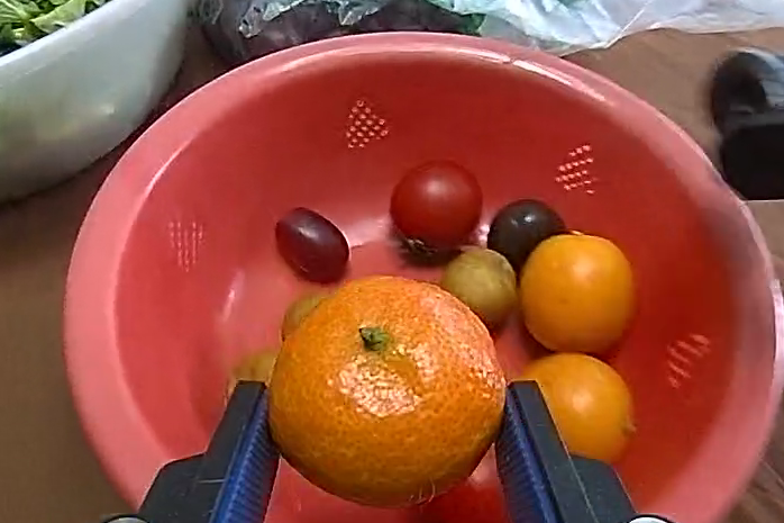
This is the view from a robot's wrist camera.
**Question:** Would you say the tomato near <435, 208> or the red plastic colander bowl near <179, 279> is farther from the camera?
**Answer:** The tomato

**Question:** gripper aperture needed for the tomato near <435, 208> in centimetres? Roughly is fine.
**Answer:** 3 centimeters

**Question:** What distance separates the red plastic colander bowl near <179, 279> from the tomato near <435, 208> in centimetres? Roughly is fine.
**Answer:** 9 centimeters

